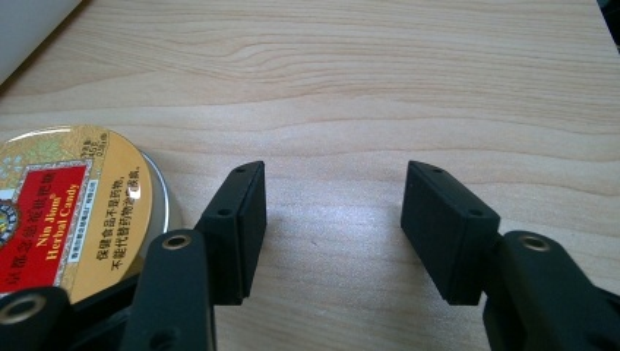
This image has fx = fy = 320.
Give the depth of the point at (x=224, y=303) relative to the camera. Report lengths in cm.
Around 7.2 cm.
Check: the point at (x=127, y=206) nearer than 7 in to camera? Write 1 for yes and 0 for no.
1
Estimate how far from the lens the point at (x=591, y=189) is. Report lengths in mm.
Around 115 mm.
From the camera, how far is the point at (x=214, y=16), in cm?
Around 17.2 cm.
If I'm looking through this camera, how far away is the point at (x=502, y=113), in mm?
Around 134 mm.
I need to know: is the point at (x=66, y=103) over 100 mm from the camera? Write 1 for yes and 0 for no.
1
